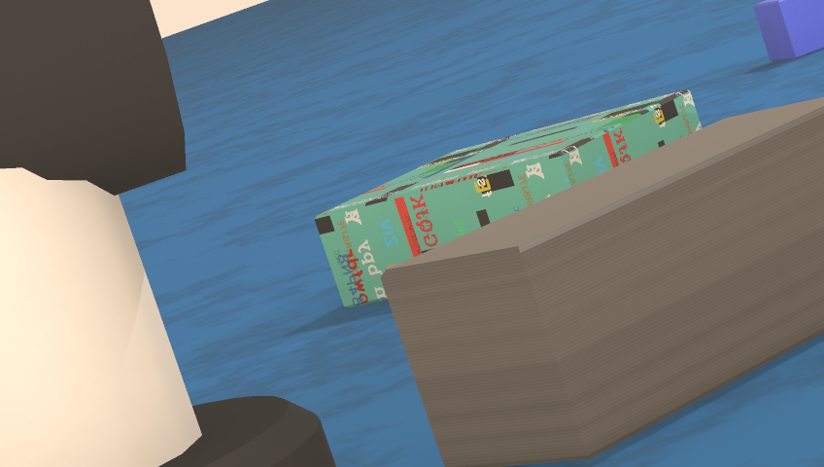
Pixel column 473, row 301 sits 0.508 m from the camera.
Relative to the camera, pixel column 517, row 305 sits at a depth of 0.499 m.
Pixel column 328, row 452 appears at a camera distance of 0.443 m.
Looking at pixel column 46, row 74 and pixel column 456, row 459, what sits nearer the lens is pixel column 46, row 74.
